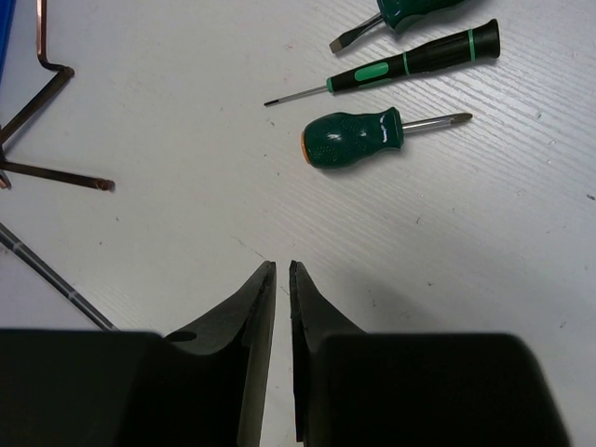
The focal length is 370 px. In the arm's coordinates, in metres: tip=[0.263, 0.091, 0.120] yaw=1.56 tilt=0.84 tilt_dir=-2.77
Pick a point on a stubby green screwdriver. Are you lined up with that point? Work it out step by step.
Stubby green screwdriver: pixel (353, 140)
Spot straight below the gripper: (351, 235)
Gap right in the picture: about 0.007 m
Gap up in the picture: about 0.060 m
Picture right, in the arm's axes = (cos(yaw), sin(yaw)) = (cos(1.56), sin(1.56)) = (0.011, 1.000)
Picture up, in the arm's axes = (-sin(yaw), cos(yaw)) = (-1.000, 0.011)
Move = gap right * picture right + gap up * picture up = 0.007 * (0.011, 1.000) + 0.060 * (-1.000, 0.011) = (-0.060, 0.008) m
New position = tip + move = (0.263, 0.091) + (-0.060, 0.008) = (0.203, 0.099) m
Distance to move = sqrt((-0.060)^2 + 0.008^2) = 0.061 m
Lined up (within 0.02 m)? 0.061 >= 0.02, so no
